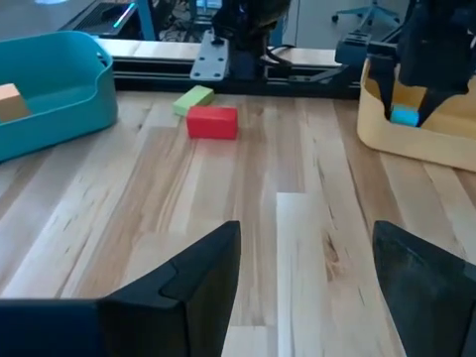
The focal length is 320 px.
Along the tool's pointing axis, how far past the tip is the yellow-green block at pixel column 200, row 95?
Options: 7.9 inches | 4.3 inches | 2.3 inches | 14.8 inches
14.8 inches
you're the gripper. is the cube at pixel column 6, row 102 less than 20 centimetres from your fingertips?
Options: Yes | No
No
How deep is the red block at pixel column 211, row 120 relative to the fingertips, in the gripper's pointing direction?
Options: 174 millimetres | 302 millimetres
302 millimetres
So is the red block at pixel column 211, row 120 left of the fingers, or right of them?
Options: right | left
left
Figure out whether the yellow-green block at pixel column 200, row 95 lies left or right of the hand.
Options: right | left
left
